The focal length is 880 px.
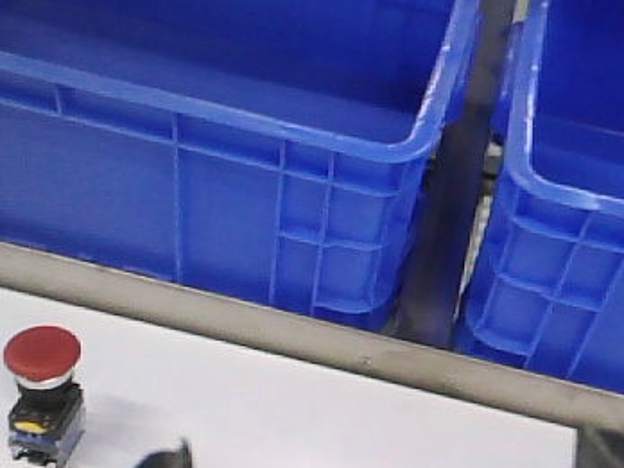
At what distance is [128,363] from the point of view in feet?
1.885

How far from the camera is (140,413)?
0.541m

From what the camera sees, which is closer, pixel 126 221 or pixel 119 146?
pixel 119 146

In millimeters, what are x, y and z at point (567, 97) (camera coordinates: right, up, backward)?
(222, 118, -761)

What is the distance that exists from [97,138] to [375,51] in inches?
12.79

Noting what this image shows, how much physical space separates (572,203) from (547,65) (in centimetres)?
31.8

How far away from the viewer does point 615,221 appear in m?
0.466

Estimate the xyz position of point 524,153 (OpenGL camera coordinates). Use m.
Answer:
(0.118, 0.045, -0.485)

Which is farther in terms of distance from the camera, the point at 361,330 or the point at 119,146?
the point at 361,330

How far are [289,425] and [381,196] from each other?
15.8cm

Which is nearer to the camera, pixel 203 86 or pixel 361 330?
pixel 361 330

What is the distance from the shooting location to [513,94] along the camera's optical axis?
528 millimetres

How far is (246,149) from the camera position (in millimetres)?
502

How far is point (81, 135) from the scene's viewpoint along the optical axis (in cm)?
53.2

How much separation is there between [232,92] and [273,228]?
0.873ft

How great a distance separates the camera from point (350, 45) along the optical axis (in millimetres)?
783

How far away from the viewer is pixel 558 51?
735 millimetres

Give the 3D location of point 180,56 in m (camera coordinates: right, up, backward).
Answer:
(-0.117, 0.158, -0.806)

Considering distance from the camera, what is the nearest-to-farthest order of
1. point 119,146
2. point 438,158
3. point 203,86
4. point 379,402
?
1. point 119,146
2. point 379,402
3. point 438,158
4. point 203,86

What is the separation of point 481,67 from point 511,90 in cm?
28.1

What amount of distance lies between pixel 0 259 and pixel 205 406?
7.10 inches

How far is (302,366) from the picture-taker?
23.15 inches

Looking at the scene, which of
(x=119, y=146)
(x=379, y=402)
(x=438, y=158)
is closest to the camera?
(x=119, y=146)
